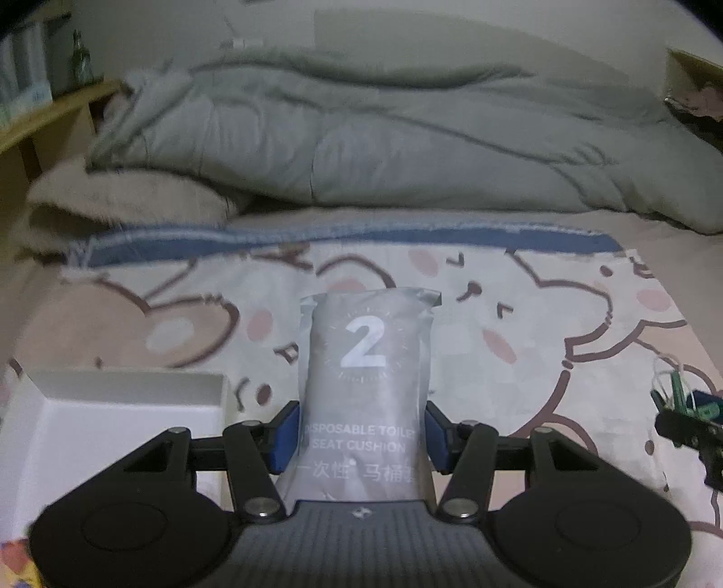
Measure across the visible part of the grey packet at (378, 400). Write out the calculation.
Physical size ~ 5.5 cm
Edge pixels: (300, 397), (425, 402)
Size in the image = sqrt((425 - 300)**2 + (402 - 397)**2) = 125 px
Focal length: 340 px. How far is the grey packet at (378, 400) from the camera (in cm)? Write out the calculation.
Distance = focal length * physical size / size in the image = 340 * 5.5 / 125 = 15.0 cm
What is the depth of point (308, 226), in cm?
52.9
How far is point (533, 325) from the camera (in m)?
0.36
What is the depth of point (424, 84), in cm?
66.7
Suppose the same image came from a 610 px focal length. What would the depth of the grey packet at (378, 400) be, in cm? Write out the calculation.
Distance = focal length * physical size / size in the image = 610 * 5.5 / 125 = 26.8 cm
